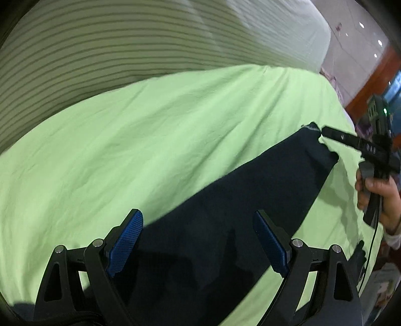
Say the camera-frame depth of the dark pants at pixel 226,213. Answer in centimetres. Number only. 15.7
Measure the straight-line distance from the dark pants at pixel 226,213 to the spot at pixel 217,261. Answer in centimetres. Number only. 5.2
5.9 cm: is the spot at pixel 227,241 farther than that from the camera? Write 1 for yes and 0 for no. 1
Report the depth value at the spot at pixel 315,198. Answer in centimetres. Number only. 20.9
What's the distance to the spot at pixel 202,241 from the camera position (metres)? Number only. 0.139
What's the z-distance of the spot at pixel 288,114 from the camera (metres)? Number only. 0.264
